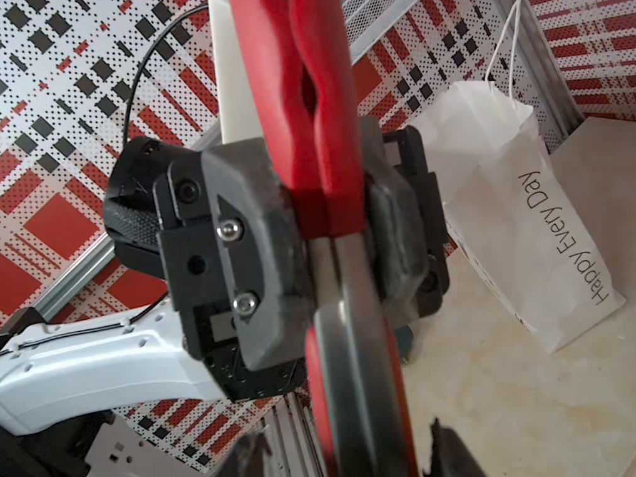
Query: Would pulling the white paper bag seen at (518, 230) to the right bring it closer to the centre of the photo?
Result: No
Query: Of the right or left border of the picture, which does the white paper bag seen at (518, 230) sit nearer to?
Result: Right
